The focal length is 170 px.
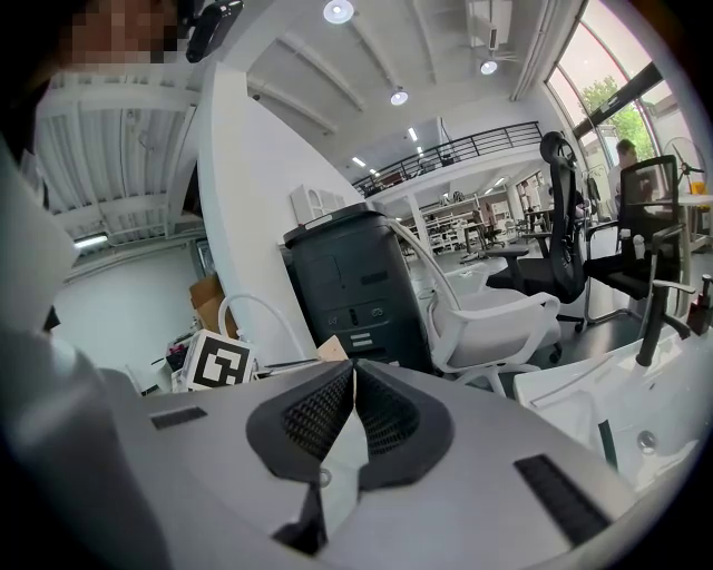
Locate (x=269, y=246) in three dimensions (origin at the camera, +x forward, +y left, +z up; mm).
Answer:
(695, 394, 156)

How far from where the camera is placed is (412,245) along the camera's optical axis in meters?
0.455

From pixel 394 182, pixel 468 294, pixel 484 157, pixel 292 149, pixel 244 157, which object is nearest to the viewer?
pixel 244 157

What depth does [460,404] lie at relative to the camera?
0.052 m

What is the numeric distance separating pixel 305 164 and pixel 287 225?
1214 mm

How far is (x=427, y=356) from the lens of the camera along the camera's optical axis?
81.2 cm

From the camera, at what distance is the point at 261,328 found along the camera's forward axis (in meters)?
0.607

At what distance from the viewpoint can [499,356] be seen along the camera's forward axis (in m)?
0.413

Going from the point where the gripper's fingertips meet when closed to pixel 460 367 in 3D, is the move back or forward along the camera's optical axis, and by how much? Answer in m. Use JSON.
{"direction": "forward", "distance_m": 0.361}

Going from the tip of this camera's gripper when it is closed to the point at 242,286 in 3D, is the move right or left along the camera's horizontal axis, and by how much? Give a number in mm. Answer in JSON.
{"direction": "left", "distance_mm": 428}

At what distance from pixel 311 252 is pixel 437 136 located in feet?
20.307

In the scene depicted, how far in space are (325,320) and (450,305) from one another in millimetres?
569

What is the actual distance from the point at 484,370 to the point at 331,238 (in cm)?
83.8

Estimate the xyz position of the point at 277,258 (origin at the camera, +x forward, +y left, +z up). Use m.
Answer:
(0.727, 0.364, 0.104)

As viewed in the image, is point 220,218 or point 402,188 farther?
point 402,188

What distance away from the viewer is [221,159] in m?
0.513

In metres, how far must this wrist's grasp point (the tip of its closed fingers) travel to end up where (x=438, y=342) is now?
0.526

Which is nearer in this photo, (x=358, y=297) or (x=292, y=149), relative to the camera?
(x=358, y=297)

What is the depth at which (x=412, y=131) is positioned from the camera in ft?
13.505

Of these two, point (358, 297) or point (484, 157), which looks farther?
point (484, 157)

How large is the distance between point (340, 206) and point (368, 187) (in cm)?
342.2

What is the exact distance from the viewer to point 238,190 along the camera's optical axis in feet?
1.934

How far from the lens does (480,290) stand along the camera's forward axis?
82.4cm

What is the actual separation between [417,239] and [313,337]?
0.710 m

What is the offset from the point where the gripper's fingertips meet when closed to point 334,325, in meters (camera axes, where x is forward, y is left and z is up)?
(0.697, 0.104, -0.163)

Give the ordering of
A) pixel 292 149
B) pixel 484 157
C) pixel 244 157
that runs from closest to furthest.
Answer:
pixel 244 157
pixel 292 149
pixel 484 157

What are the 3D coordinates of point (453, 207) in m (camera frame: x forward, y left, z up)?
(4.375, -2.852, 2.188)
